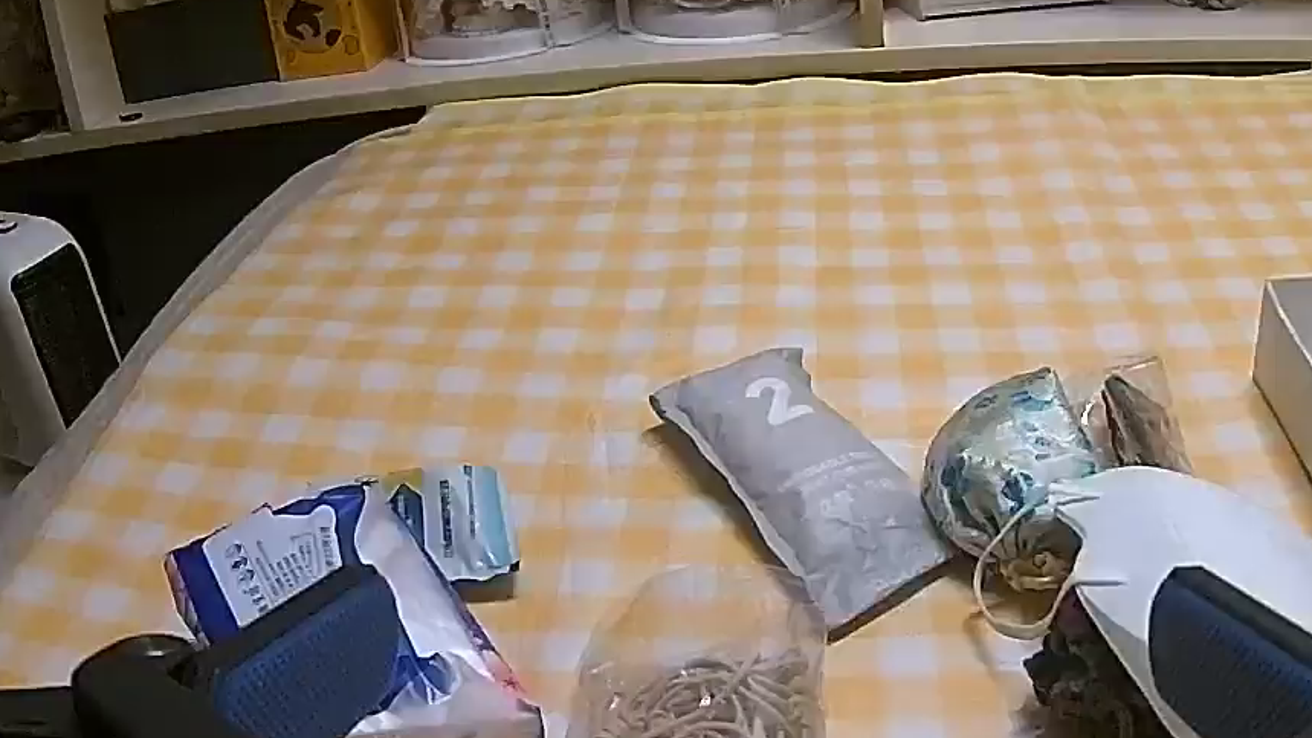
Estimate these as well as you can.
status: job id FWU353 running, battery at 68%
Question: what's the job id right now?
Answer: FWU353

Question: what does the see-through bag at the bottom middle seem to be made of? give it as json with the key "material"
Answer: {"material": "plastic"}

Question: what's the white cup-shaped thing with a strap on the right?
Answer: looks like a face mask

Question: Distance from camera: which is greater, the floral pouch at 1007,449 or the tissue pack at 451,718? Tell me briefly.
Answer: The floral pouch is the more distant one.

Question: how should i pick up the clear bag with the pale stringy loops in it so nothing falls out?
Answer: gently, keeping the opening pinched shut

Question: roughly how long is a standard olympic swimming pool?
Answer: 50 metres

